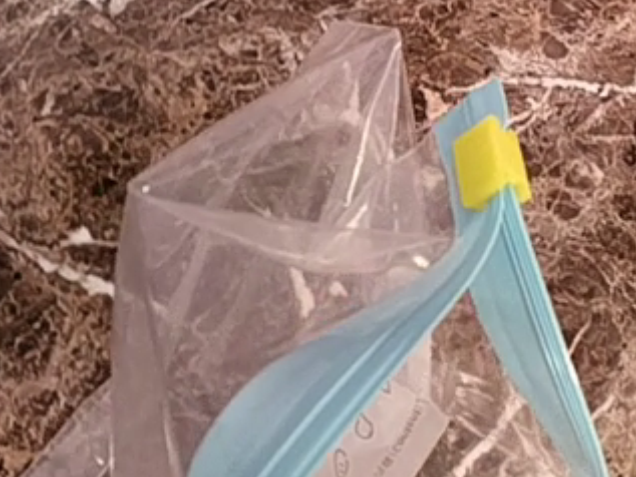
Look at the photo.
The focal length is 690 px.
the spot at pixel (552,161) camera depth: 0.311 m
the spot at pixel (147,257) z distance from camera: 0.248 m
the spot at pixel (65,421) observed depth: 0.225 m
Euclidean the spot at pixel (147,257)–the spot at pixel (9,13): 0.120 m
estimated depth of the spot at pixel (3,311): 0.227 m
